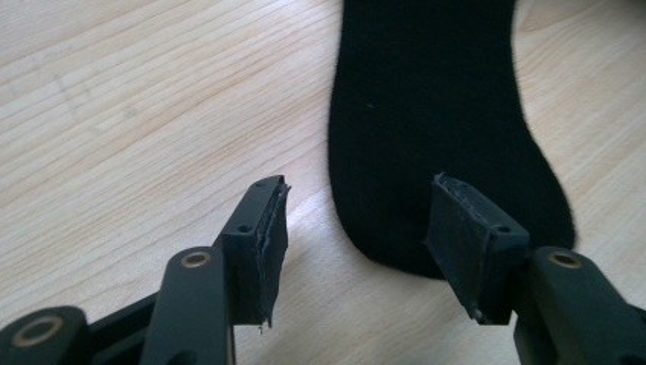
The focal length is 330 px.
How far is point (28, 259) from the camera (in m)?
0.12
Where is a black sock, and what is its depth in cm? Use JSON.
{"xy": [427, 120], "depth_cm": 13.8}
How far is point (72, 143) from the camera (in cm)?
14.0
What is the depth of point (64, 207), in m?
0.13
